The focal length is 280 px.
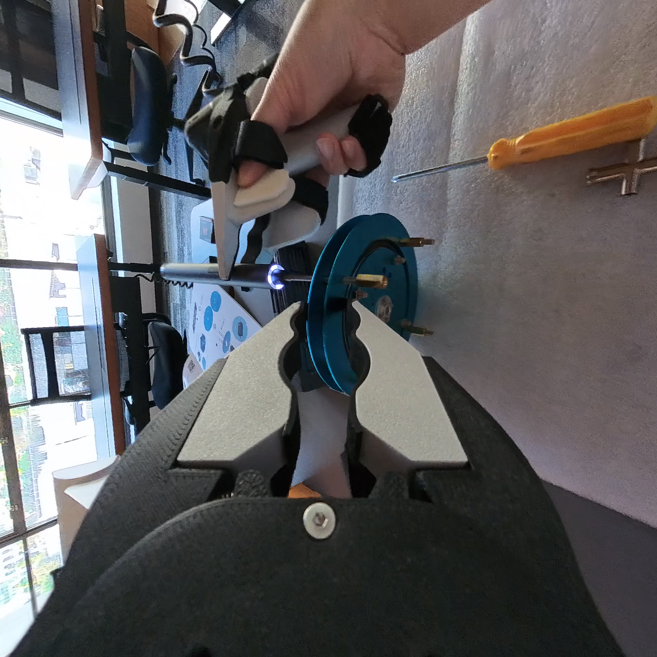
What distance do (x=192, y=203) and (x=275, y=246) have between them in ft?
7.939

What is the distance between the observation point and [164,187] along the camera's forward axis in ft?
4.478

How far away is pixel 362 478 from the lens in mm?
281

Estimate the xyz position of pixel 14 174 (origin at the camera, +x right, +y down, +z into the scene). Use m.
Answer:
(-2.626, -1.288, 2.308)

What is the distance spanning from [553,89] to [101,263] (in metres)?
1.276

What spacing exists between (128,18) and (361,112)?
11.554 ft

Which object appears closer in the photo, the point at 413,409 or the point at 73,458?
the point at 413,409

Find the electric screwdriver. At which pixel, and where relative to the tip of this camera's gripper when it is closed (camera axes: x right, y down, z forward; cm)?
(227, 277), offset (-6.9, -2.1, 3.8)

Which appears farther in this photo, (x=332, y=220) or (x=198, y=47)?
(x=198, y=47)

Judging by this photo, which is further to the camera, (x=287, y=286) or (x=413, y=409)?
(x=287, y=286)

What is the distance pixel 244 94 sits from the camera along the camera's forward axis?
0.643 ft

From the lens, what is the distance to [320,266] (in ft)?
0.466

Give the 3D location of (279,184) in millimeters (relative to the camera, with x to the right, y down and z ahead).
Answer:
(-32, -93, 179)

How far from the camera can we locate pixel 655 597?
0.493 ft

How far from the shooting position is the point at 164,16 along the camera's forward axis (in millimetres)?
380

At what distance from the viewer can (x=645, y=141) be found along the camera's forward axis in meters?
0.137

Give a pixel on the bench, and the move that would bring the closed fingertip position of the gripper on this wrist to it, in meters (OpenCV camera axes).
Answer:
[533, 320], offset (0.132, 0.009, 0.024)

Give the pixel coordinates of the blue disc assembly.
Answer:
(362,302)

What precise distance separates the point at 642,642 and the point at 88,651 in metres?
0.274

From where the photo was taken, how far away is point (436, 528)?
4.9 centimetres
